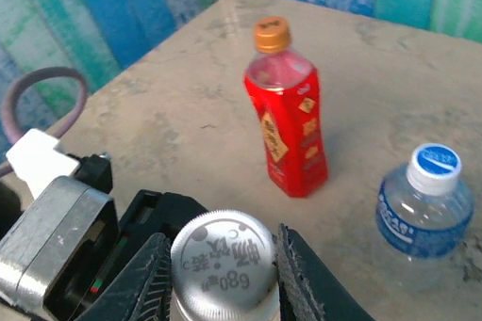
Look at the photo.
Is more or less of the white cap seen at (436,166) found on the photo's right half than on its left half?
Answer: More
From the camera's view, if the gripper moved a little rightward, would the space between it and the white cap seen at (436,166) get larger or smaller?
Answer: Smaller
